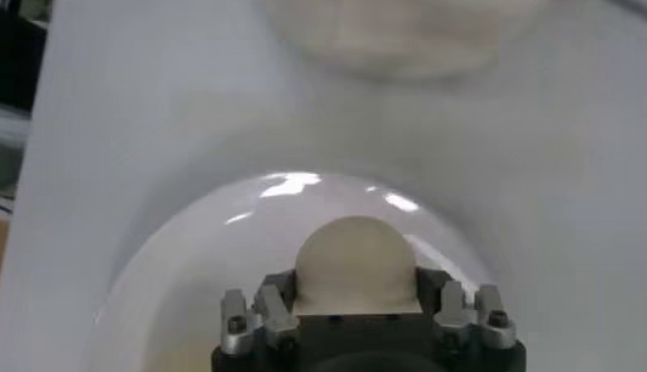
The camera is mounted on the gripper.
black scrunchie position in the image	no black scrunchie visible
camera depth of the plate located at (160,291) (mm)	300
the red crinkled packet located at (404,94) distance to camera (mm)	red crinkled packet not visible
